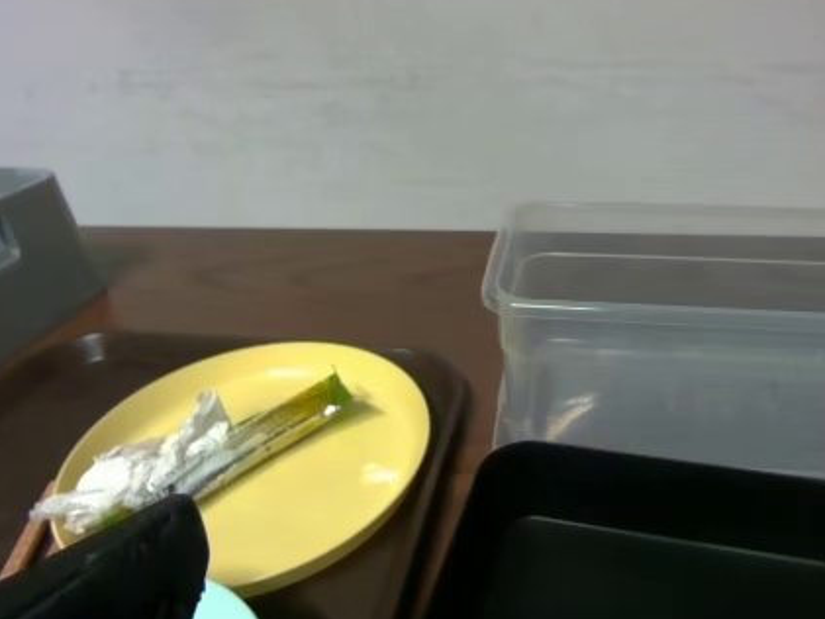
tcp to the plate near (294, 514) along the approach axis, how far 17.1 centimetres.
Compute the lateral displacement of the black tray near (639, 563) from the center of the fingertips. Right 5.8 centimetres.
Looking through the wrist camera, do I go up or down to face the black tray near (639, 563) head-on? Down.
Relative to where the hand is now, is the plate near (294, 514) left or right? Left.
